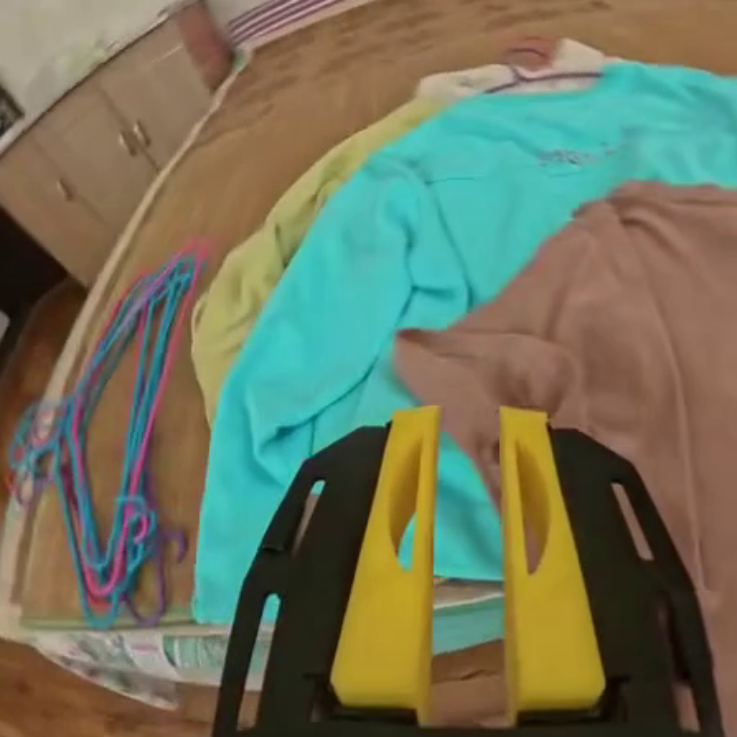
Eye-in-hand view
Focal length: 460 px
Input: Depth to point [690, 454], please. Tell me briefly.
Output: The camera is separated from point [690, 454] by 8 in.
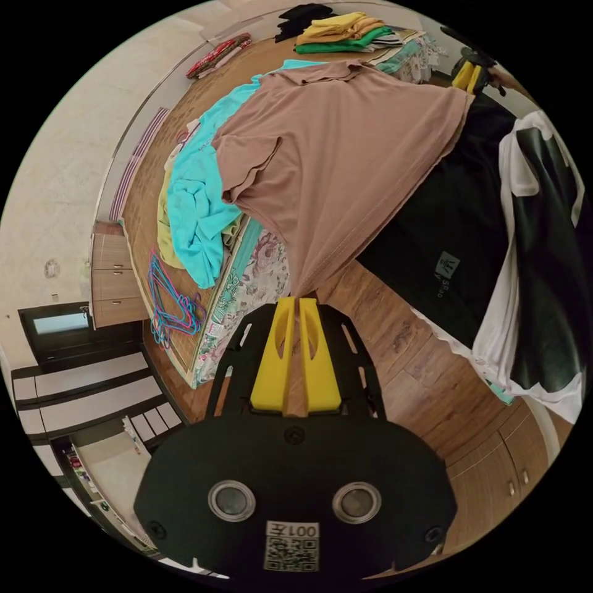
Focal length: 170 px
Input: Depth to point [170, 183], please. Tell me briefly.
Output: The camera is separated from point [170, 183] by 20 in.
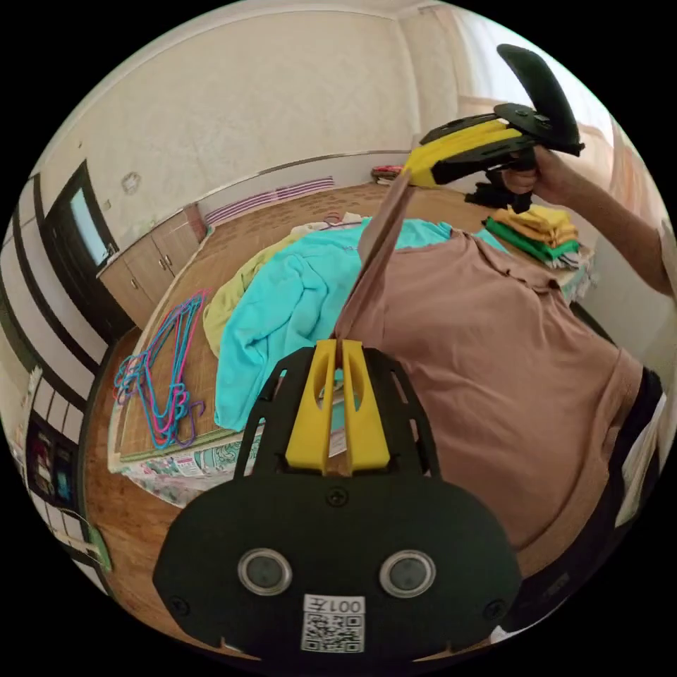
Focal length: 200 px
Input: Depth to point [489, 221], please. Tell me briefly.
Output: The camera is separated from point [489, 221] by 24 in.
